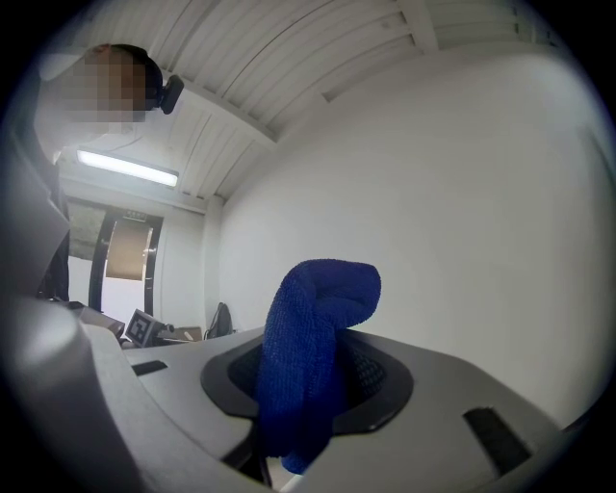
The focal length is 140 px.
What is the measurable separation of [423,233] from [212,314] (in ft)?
6.00

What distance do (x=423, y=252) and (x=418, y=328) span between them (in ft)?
0.77

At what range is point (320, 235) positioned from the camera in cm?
67.4

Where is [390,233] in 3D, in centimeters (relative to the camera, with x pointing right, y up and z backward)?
(28.5, 4.7, -47.1)

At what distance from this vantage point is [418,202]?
429mm

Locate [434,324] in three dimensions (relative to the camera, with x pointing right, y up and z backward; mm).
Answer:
(367, -227, -316)

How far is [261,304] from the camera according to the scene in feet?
2.81

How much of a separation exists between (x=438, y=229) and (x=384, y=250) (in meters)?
0.19

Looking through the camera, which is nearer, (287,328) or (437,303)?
(287,328)

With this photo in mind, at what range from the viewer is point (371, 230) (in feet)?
1.71

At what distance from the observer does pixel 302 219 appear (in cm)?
77.4

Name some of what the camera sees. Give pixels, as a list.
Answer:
- blue cloth (313, 346)

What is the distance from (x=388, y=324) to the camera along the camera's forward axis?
15.82 inches

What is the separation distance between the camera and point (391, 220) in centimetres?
47.9

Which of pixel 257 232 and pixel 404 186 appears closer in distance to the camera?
pixel 404 186

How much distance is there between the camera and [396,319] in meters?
0.39

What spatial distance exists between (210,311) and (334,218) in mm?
1565

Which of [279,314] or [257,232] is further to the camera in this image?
[257,232]
